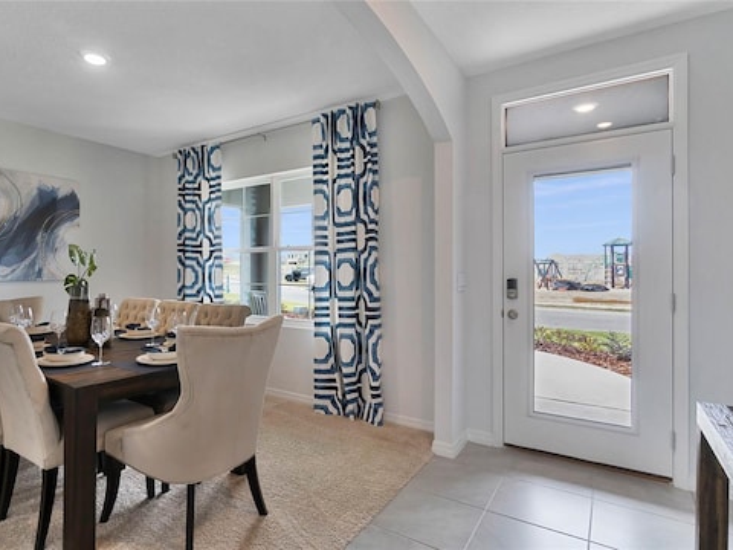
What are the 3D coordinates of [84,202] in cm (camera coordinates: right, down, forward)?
(-280, -72, 396)

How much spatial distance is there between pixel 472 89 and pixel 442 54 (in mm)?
470

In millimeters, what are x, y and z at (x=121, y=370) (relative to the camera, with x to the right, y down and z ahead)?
(-1089, 423, 1782)

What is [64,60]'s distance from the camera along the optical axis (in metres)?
2.50

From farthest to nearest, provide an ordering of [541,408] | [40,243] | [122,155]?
[122,155] > [40,243] > [541,408]

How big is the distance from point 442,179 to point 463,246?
1.58 feet

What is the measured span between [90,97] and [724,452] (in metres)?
3.95

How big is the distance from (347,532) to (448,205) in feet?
6.26

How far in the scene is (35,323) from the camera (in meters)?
3.02

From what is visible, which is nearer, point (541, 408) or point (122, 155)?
point (541, 408)

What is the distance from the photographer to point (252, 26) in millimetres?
2282

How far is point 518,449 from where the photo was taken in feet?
9.38

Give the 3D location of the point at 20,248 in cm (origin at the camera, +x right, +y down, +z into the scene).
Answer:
(-306, -24, 347)

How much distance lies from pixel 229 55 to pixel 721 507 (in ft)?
10.1

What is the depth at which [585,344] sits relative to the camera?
2.71 meters

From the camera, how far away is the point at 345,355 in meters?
3.33

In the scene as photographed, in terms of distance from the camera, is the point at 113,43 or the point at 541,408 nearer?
the point at 113,43

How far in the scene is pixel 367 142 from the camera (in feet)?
10.7

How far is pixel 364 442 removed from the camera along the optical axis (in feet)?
9.55

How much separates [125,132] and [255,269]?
1778mm

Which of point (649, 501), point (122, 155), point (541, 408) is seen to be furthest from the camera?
point (122, 155)

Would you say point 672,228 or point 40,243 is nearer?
point 672,228

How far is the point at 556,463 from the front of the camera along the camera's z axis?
8.79 feet
